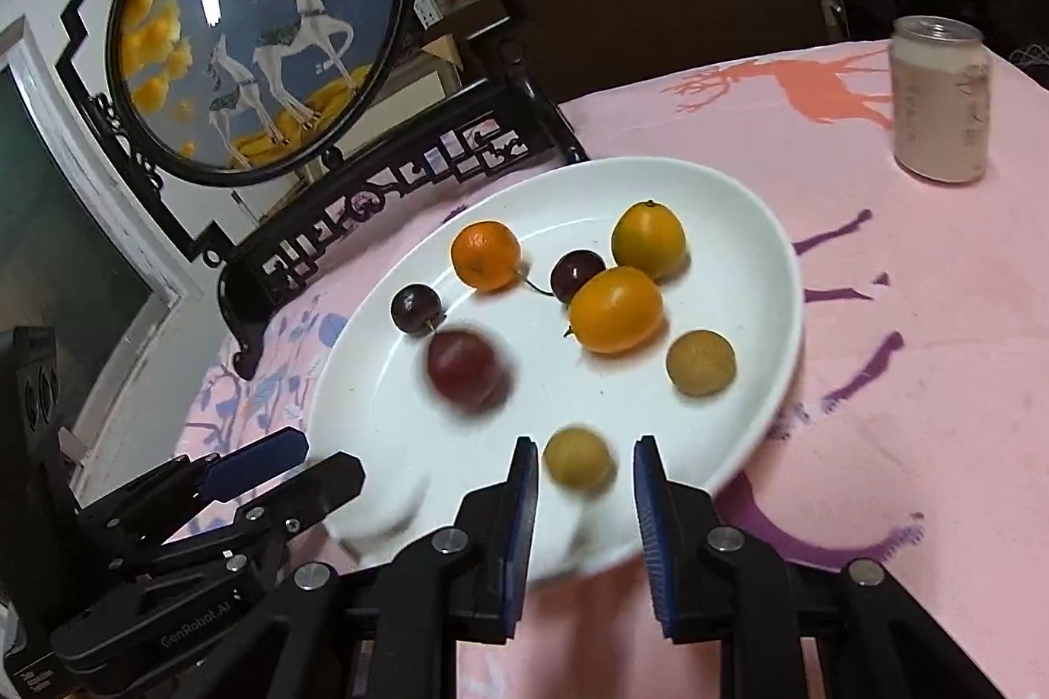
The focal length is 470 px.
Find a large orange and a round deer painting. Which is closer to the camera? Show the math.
Large orange: pixel (615, 312), depth ≈ 19.1 cm
Round deer painting: pixel (255, 13), depth ≈ 23.6 cm
Compare the depths: 19.1 < 23.6
Closer: large orange
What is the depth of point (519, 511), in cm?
9.1
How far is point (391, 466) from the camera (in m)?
0.216
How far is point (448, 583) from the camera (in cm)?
7.0
